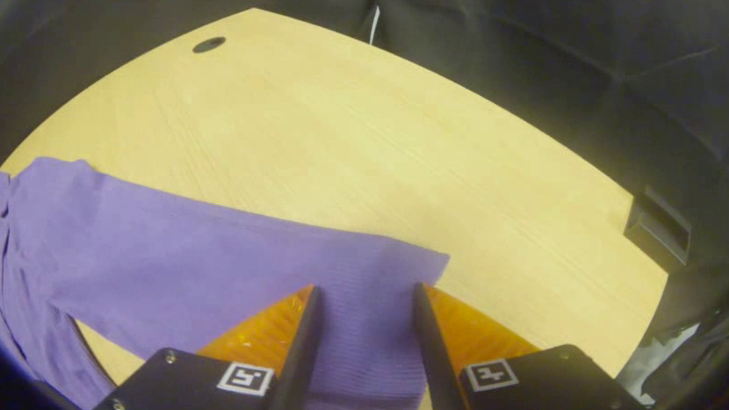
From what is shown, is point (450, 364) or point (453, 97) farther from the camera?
point (453, 97)

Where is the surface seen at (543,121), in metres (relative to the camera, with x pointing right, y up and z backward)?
(0.315, 0.157, -0.416)

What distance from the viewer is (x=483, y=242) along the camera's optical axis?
0.554 ft

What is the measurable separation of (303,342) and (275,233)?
3.62 inches

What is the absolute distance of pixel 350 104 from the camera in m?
0.24

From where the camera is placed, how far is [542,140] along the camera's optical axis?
0.702 feet

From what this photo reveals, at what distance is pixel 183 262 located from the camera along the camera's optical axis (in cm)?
15.4

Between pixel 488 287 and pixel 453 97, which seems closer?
pixel 488 287

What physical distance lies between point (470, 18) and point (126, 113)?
55.4 cm

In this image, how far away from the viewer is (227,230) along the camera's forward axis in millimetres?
170

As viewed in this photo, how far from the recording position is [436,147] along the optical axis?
21.2 centimetres

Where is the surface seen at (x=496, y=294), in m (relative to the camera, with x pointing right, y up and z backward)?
(0.076, -0.062, -0.150)

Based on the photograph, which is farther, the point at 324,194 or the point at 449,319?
the point at 324,194

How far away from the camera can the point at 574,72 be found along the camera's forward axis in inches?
12.32

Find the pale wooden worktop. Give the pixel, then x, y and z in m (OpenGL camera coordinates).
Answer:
(365,124), at (0.001, 0.074, -0.225)

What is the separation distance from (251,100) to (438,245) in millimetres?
222

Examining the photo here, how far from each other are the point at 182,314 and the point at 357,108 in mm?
221

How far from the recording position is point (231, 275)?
0.15 metres
